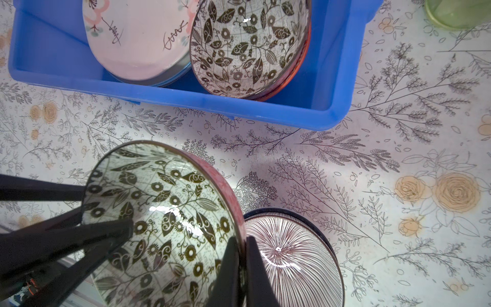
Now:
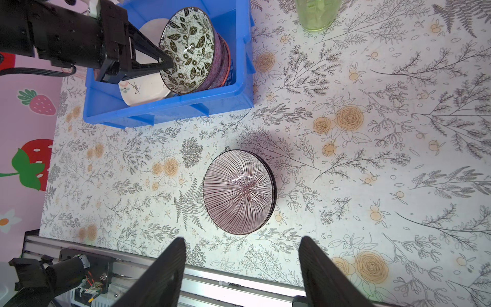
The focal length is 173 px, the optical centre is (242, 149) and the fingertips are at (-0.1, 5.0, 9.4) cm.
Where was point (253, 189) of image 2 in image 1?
[289, 258]
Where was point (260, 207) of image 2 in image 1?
[295, 289]
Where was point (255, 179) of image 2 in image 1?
[295, 246]
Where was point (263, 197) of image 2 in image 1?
[302, 276]
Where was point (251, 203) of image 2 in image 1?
[282, 277]
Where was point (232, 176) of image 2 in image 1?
[261, 231]
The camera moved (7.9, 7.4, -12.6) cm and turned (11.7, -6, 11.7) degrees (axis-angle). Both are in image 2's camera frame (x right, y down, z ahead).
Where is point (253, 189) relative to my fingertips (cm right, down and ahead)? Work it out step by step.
In image 1: (289, 258)
Lens distortion: small
Corrected for the turn = (289, 258) rotated by (-11.7, 6, -11.7) degrees = (349, 305)
Disparity in y = 305 - 189 = 116 px
Pixels from centre = 305 - 149 = 156 px
Depth = (focal length * move down - pixels from centre * move ahead) / disparity = (173 * 7.4 - 156 * (-12.6)) / 116 = (1280.2 - (-1965.6)) / 116 = 3245.8 / 116 = 28.0 cm
Right of the camera ≈ 1.8 cm
Down from the camera ≈ 6.1 cm
Offset = (right, down, depth) - fingertips = (1.8, 6.1, 28.0) - (-0.1, 5.0, 9.4) = (1.9, 1.1, 18.6) cm
If I closed now, would that point be between the fingertips? no
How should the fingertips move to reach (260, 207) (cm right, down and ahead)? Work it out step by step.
In image 1: (295, 289)
Lens distortion: small
Corrected for the turn = (295, 289) rotated by (-11.7, 6, -11.7) degrees = (370, 350)
Disparity in y = 350 - 207 = 143 px
Pixels from centre = 350 - 149 = 201 px
Depth = (focal length * move down - pixels from centre * move ahead) / disparity = (173 * 7.4 - 201 * (-12.6)) / 143 = (1280.2 - (-2532.6)) / 143 = 3812.8 / 143 = 26.7 cm
Right of the camera ≈ 2.7 cm
Down from the camera ≈ 8.4 cm
Offset = (right, down, depth) - fingertips = (2.7, 8.4, 26.7) - (-0.1, 5.0, 9.4) = (2.8, 3.4, 17.3) cm
If I closed now, would that point be between the fingertips? no
